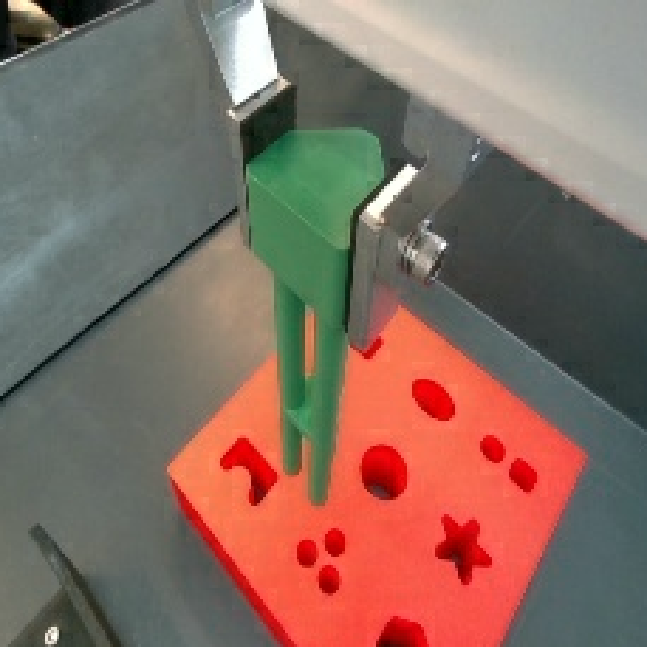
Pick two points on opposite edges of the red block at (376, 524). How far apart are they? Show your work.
Actual size ≈ 22.8 cm
Edges: (278, 634), (501, 386)
Size in pixels = √((501 - 278)² + (634 - 386)²) = 334 px
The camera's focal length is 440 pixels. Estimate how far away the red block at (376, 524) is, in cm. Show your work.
Depth = focal length · actual size / size in pixels = 440 · 22.8 / 334 = 30.0 cm
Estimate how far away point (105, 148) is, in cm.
47.8
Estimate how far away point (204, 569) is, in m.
0.343
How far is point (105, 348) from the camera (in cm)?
44.8
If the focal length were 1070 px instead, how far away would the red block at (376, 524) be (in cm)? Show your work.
Depth = focal length · actual size / size in pixels = 1070 · 22.8 / 334 = 73.0 cm
